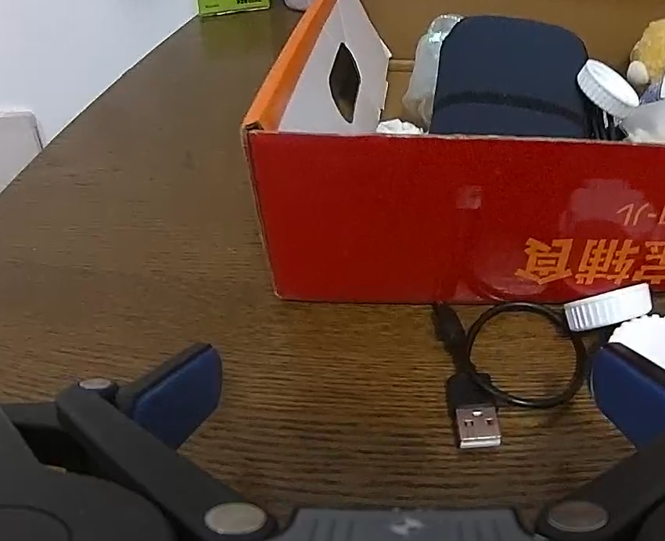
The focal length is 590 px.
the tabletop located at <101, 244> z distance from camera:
26 centimetres.
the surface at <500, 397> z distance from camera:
17 centimetres.
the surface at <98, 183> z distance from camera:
30 centimetres.
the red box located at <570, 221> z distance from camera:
17 centimetres.
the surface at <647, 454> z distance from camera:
7 centimetres.
